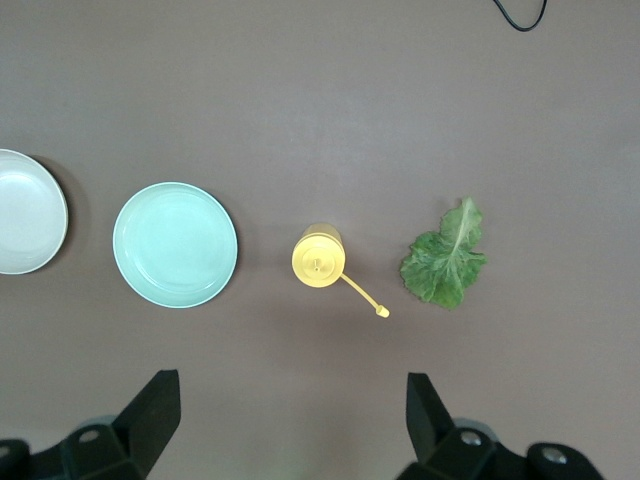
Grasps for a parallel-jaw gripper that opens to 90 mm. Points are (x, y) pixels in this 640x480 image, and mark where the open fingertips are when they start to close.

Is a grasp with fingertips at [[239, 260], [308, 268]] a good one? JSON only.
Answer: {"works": false, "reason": "finger_hits_object"}

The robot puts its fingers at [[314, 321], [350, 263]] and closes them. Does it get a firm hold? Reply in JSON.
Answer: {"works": false, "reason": "slips"}

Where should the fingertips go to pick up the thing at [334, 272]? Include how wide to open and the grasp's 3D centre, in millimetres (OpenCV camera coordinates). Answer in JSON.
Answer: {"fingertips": [[287, 247], [351, 268]], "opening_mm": 82, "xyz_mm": [-4, 20, 471]}

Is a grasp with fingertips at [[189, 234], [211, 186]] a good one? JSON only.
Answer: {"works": true}

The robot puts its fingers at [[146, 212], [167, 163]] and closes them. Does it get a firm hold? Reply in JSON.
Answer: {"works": false, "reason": "finger_hits_object"}

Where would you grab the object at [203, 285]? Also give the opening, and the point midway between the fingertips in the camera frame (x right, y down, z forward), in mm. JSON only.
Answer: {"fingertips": [[189, 245], [233, 280]], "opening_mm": 90, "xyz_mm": [-179, 34, 623]}

